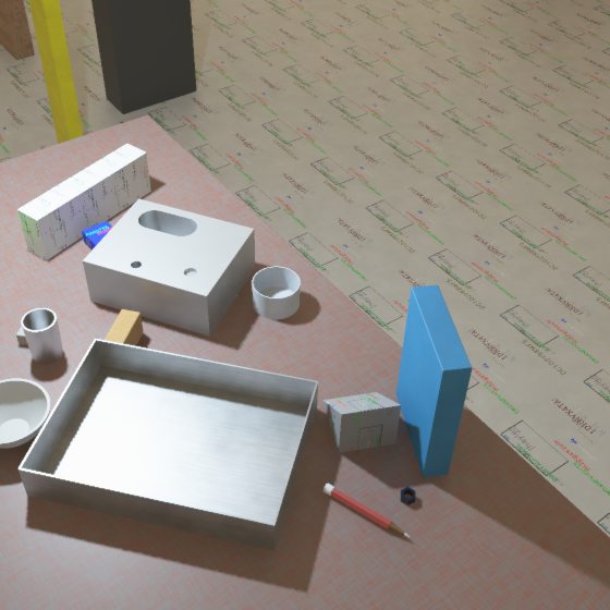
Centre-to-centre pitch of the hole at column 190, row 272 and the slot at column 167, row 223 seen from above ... 11 centimetres
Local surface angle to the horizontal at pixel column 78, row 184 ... 0 degrees
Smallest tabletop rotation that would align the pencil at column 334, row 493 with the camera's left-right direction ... 35 degrees
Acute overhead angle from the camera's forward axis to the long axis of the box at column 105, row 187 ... 35 degrees
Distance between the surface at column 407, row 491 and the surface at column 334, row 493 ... 8 centimetres
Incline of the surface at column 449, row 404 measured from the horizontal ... 90 degrees
